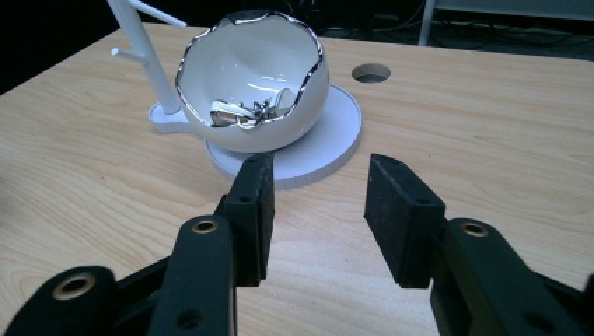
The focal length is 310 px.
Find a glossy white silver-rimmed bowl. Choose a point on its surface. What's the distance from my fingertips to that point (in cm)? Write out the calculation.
Where the fingertips would meet: at (320, 185), depth: about 11.2 cm
Glossy white silver-rimmed bowl: at (252, 80), depth: about 32.2 cm
Ahead = object depth - fingertip depth = 32.2 - 11.2 = 21.0 cm
Right of the fingertips: about -5.5 cm
Down from the fingertips: about -9.9 cm
Straight-line distance = sqrt(ahead^2 + right^2 + down^2) = sqrt(21.0^2 + (-5.5)^2 + (-9.9)^2) = 23.9 cm
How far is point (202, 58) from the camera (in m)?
0.290
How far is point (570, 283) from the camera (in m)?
0.196
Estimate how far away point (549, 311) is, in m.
0.049
